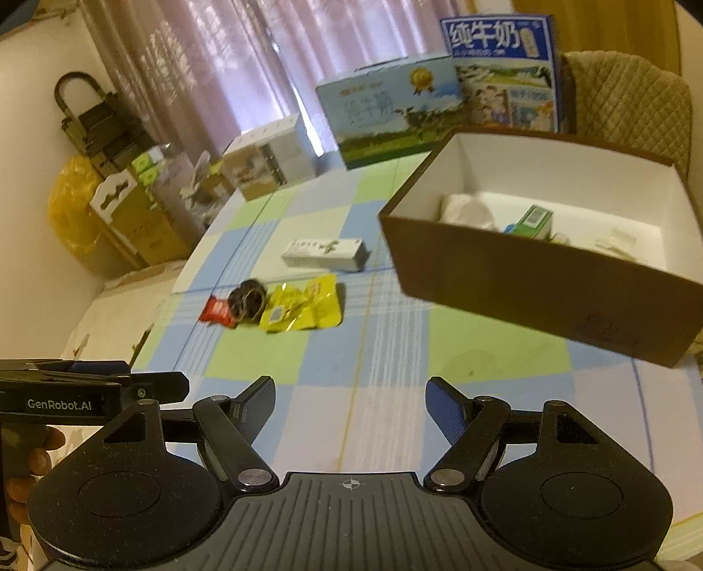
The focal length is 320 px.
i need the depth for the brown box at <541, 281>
Approximately 25.7 cm

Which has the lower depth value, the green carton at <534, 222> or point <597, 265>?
Point <597, 265>

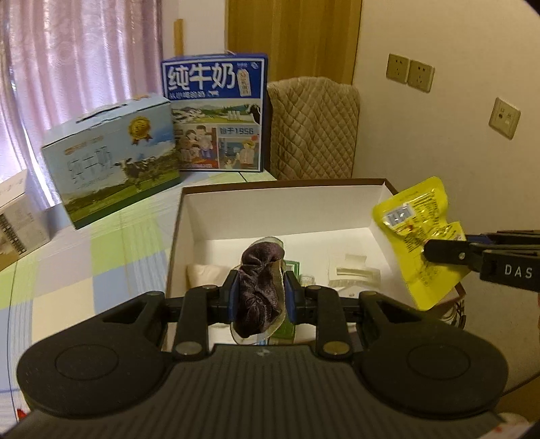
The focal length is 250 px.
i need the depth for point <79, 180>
Approximately 39.2 cm

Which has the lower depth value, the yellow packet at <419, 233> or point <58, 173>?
The yellow packet at <419, 233>

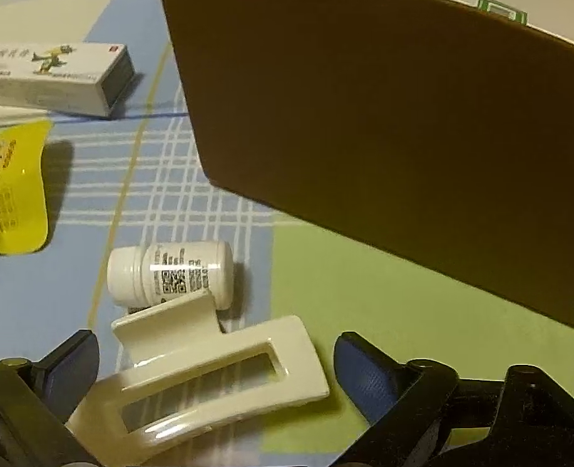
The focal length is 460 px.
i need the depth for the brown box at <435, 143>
Approximately 14.3 cm

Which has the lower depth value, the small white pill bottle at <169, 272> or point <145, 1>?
The small white pill bottle at <169, 272>

